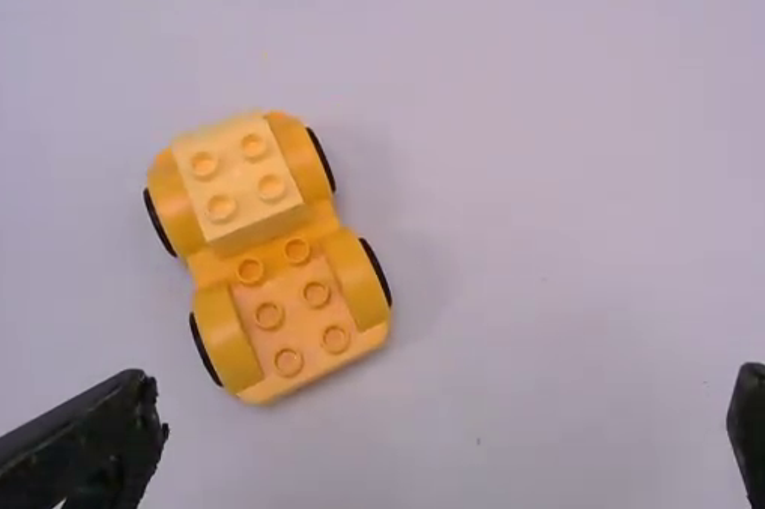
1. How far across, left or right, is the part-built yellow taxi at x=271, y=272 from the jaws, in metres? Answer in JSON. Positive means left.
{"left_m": 0.056}
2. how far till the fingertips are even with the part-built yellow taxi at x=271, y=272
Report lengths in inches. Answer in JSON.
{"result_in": 3.5}
